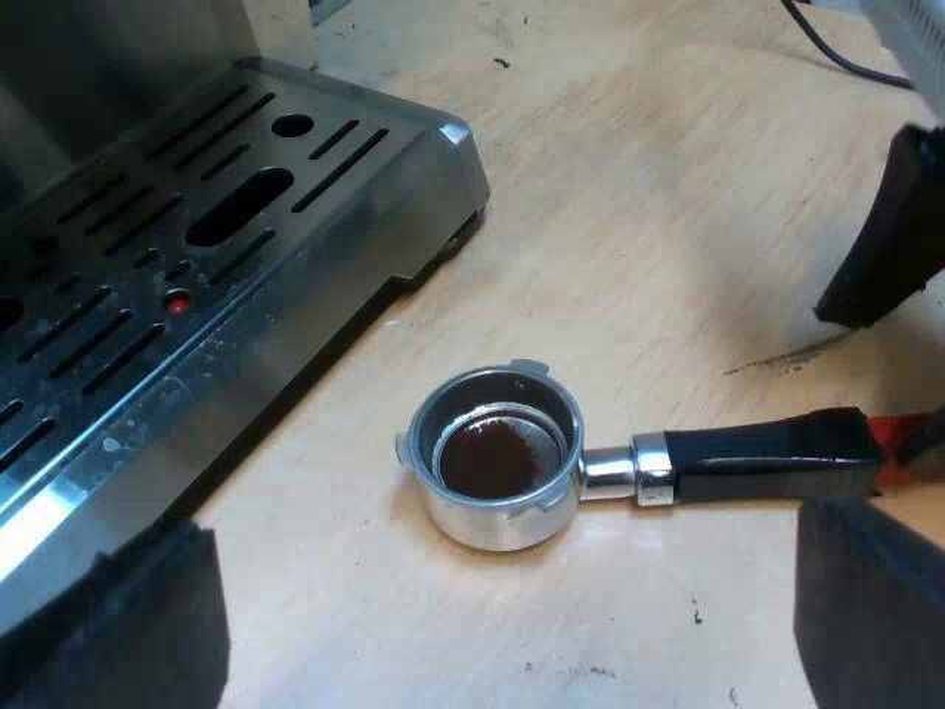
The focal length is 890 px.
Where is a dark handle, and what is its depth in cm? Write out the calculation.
Pixel: (821, 454)
Endpoints: (670, 460), (880, 450)
Apparent size = √((880 - 670)² + (460 - 450)²) = 210 px
True size ≈ 7.0 cm
Depth = focal length × true size / apparent size = 890 × 7.0 / 210 = 29.7 cm
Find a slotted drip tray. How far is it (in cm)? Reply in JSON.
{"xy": [179, 279], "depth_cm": 33.2}
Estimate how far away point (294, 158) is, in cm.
38.3
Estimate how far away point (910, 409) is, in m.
0.354
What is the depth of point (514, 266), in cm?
41.9
